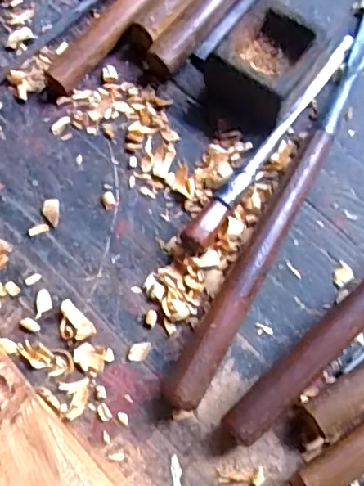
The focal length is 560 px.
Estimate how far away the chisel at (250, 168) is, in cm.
28.3
